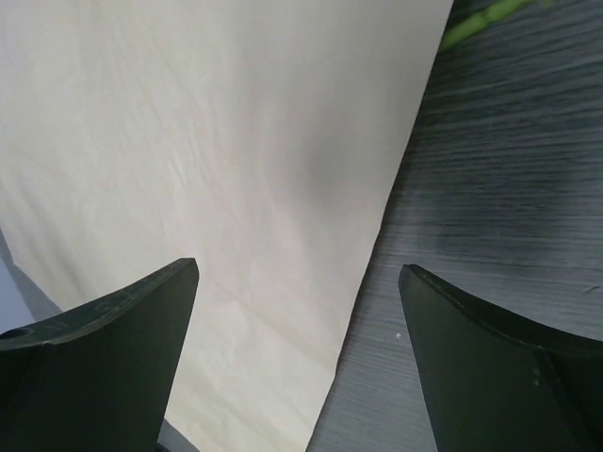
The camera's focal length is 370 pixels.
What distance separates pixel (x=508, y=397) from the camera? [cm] 7.1 centimeters
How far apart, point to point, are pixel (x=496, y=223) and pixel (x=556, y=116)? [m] 0.042 meters
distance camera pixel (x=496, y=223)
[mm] 140 millimeters
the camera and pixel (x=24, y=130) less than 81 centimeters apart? yes
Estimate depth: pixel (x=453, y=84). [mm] 129 millimeters
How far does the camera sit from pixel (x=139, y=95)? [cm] 23.4 centimeters
